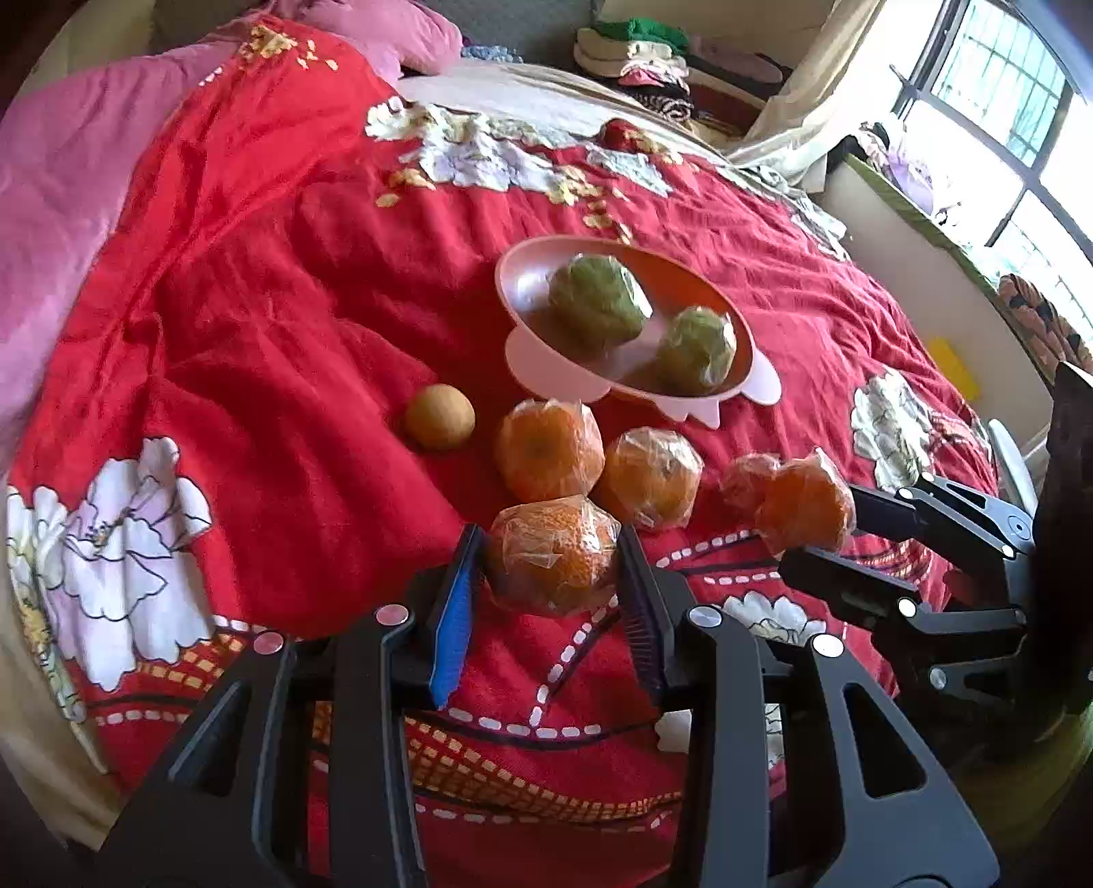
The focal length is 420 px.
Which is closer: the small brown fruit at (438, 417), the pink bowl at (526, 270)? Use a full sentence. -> Comparing the small brown fruit at (438, 417) with the pink bowl at (526, 270), the nearer to the camera is the small brown fruit.
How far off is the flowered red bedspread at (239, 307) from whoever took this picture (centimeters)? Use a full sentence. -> The distance from the camera to the flowered red bedspread at (239, 307) is 17.0 cm.
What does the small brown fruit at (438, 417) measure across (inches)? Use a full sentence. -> The small brown fruit at (438, 417) has a width of 1.0 in.
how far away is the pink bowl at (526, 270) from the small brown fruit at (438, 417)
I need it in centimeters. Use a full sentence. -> The actual distance between the small brown fruit at (438, 417) and the pink bowl at (526, 270) is close to 10.7 cm.
